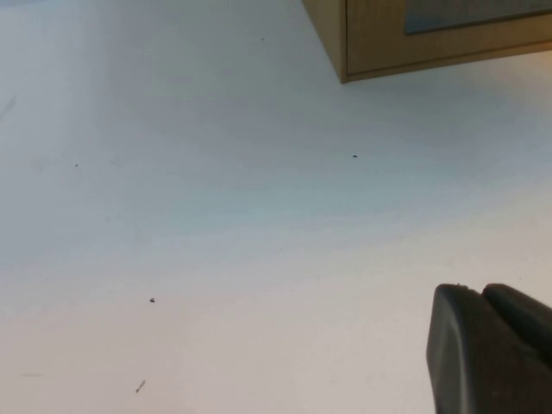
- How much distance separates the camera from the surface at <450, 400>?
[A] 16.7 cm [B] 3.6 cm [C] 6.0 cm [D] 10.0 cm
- D
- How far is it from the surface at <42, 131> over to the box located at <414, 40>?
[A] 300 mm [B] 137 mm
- A
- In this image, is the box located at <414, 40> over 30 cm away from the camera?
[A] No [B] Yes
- B
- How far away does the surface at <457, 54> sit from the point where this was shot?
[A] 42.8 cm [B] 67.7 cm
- A
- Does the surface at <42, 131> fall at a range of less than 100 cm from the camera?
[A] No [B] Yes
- B
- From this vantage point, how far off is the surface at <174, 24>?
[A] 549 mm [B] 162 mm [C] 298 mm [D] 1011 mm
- A
